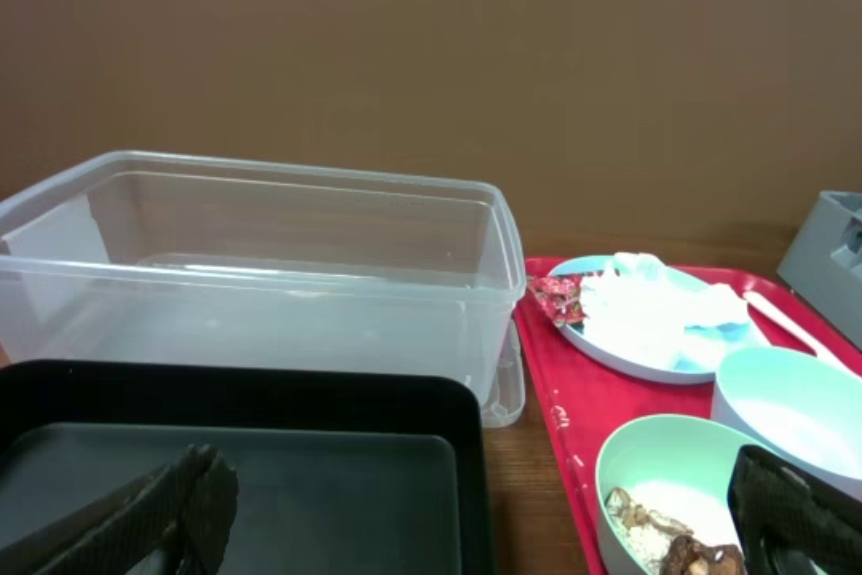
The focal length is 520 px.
<question>Is the white tissue at (650, 304) left or right of the robot hand? Answer in JSON.</question>
<answer>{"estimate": "right"}</answer>
<question>What is the forward (approach-axis) distance from the jaw tips to the white tissue at (650, 304) in centimetres? Answer in JSON.</question>
<answer>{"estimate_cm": 34.8}</answer>
